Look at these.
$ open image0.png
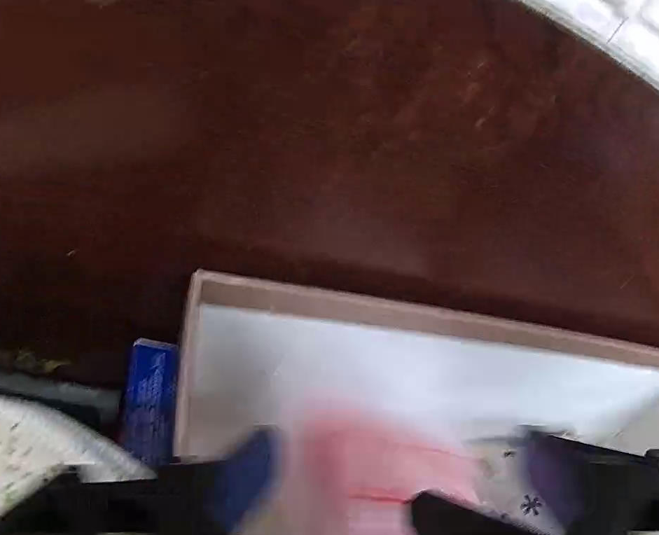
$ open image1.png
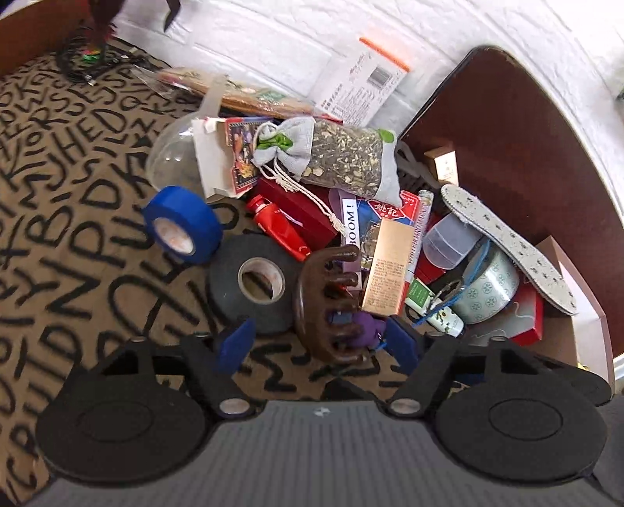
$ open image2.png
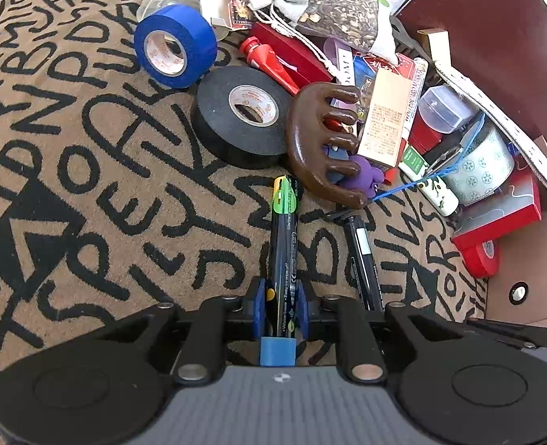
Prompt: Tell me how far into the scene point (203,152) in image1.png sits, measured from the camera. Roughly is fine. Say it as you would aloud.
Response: Seventeen centimetres

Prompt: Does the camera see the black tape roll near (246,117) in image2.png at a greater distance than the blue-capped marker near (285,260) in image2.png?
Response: Yes

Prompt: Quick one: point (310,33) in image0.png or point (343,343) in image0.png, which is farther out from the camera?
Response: Point (343,343) in image0.png

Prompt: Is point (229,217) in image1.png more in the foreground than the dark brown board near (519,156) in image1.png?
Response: Yes

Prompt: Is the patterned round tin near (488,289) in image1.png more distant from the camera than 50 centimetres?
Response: No

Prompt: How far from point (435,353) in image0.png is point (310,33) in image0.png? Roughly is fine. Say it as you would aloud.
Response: Fifteen centimetres

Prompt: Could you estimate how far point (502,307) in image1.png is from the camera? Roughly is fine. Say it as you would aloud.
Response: Twenty-six centimetres

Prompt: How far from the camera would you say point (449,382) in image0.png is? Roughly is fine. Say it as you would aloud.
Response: Twenty-six centimetres

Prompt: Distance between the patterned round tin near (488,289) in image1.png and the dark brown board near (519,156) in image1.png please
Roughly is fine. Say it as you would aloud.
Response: Seventeen centimetres

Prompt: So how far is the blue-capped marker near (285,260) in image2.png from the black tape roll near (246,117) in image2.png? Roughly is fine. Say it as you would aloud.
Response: Ten centimetres

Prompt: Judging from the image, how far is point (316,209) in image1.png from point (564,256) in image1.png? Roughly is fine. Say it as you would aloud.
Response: Thirty-eight centimetres

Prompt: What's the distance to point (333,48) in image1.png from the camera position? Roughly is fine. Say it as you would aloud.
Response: Twenty-seven centimetres

